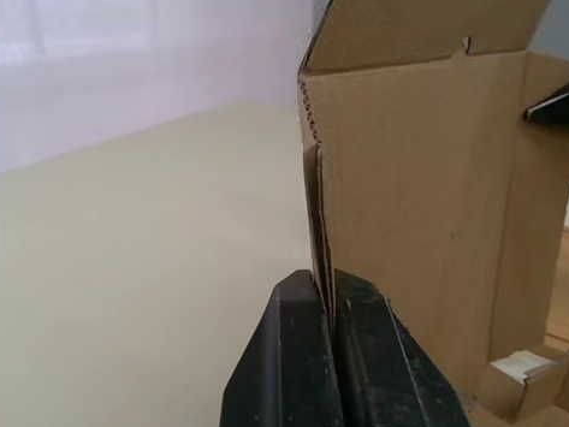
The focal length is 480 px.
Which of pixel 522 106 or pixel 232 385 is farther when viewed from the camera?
pixel 522 106

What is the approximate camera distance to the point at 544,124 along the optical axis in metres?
0.228

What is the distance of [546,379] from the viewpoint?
0.243 meters

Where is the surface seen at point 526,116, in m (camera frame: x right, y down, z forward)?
(0.112, -0.045, 0.224)

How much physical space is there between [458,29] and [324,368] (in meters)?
0.120

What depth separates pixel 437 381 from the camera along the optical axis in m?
0.063

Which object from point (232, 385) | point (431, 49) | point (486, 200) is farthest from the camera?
point (486, 200)

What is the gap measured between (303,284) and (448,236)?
107mm

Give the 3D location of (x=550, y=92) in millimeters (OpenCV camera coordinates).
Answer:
(122, -56, 221)

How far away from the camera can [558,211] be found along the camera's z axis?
9.72 inches

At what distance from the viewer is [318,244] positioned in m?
0.079

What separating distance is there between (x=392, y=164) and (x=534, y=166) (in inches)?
5.62

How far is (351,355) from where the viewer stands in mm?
66

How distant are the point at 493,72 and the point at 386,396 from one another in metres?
0.164

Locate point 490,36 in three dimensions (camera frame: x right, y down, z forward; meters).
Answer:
(0.072, -0.062, 0.170)

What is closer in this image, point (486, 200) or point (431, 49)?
point (431, 49)

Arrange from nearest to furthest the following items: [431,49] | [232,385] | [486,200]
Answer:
1. [232,385]
2. [431,49]
3. [486,200]

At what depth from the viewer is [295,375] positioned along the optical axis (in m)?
0.062

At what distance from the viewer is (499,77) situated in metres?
0.193

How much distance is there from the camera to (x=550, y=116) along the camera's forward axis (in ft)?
0.729

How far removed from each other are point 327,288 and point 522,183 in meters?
0.195
